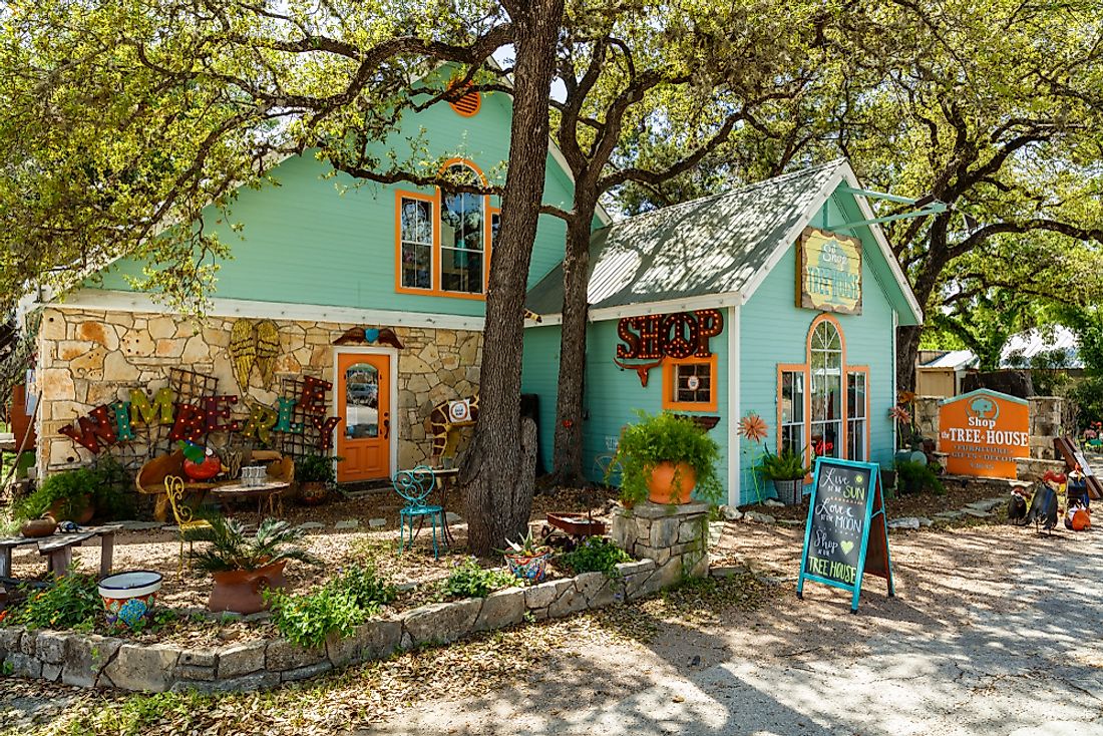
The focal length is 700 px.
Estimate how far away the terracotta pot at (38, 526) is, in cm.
612.1
